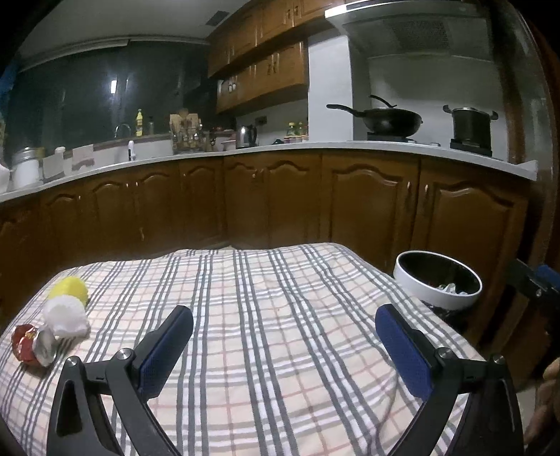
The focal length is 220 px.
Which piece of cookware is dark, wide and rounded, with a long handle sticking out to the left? A wok
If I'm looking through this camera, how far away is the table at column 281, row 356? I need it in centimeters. 22.9 centimetres
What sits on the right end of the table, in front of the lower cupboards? A round white tub
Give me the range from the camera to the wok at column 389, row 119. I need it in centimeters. 90.9 centimetres
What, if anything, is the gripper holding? Nothing
